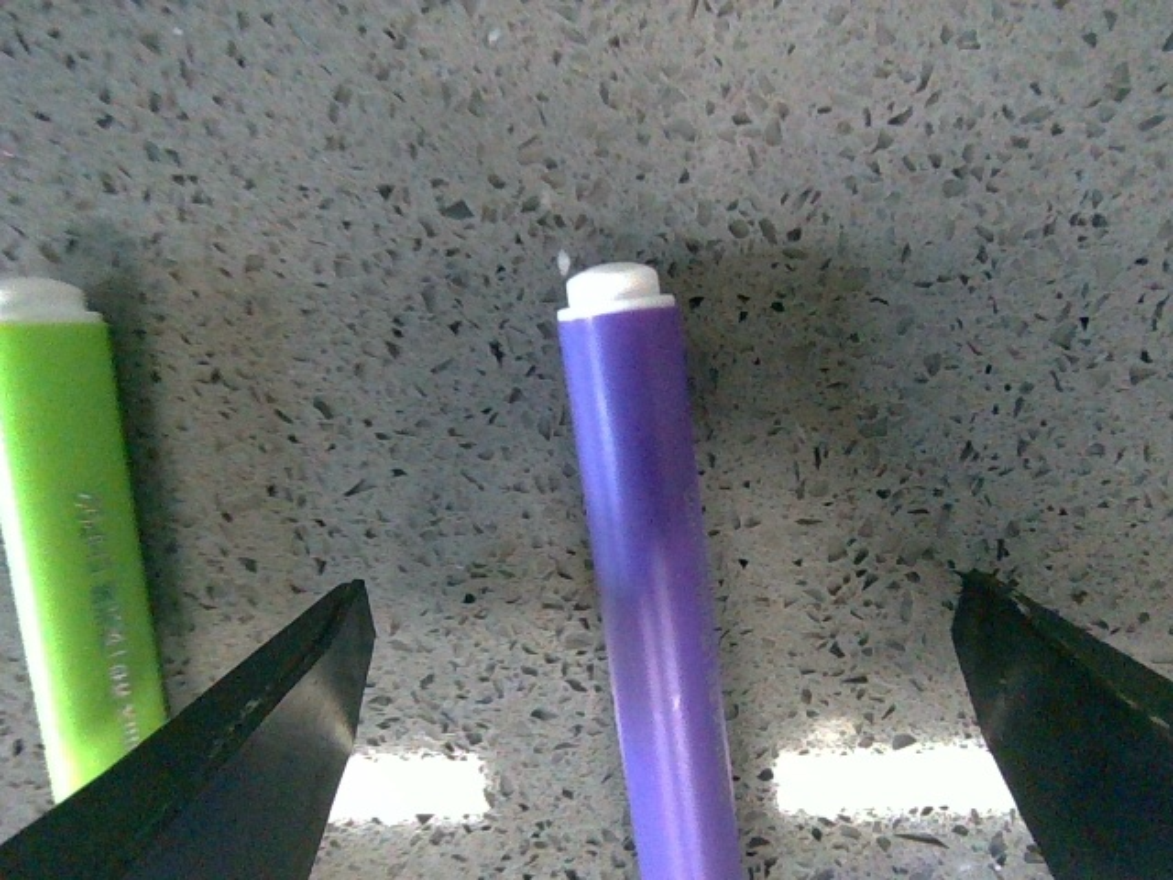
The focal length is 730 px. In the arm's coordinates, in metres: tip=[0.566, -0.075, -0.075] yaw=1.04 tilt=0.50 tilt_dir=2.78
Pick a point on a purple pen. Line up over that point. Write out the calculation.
Purple pen: at (651, 587)
Spot straight below the gripper: (650, 604)
Offset right in the image ≈ 0.000 m
Offset up in the image ≈ 0.004 m
Image right, in the arm's axes = (cos(yaw), sin(yaw)) = (cos(1.04), sin(1.04)) = (0.506, 0.862)
Image up, in the arm's axes = (-sin(yaw), cos(yaw)) = (-0.862, 0.506)
Move = offset right × image right + offset up × image up = 0.000 × (0.506, 0.862) + 0.004 × (-0.862, 0.506) = (-0.003, 0.002) m
Target = tip + move = (0.566, -0.075) + (-0.003, 0.002) = (0.563, -0.073) m
Length of the move = √((-0.003)² + 0.002²) = 0.004 m
Lined up before moving (within 0.02 m)? 0.004 < 0.02, so yes
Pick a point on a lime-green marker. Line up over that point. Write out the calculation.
Lime-green marker: at (79, 532)
Spot straight below the gripper: (650, 604)
Offset right in the image ≈ -0.079 m
Offset up in the image ≈ 0.008 m
Image right, in the arm's axes = (cos(yaw), sin(yaw)) = (cos(1.04), sin(1.04)) = (0.506, 0.862)
Image up, in the arm's axes = (-sin(yaw), cos(yaw)) = (-0.862, 0.506)
Move = offset right × image right + offset up × image up = -0.079 × (0.506, 0.862) + 0.008 × (-0.862, 0.506) = (-0.047, -0.064) m
Target = tip + move = (0.566, -0.075) + (-0.047, -0.064) = (0.519, -0.139) m
Length of the move = √((-0.047)² + (-0.064)²) = 0.079 m
Lined up before moving (within 0.02 m)? 0.079 ≥ 0.02, so no
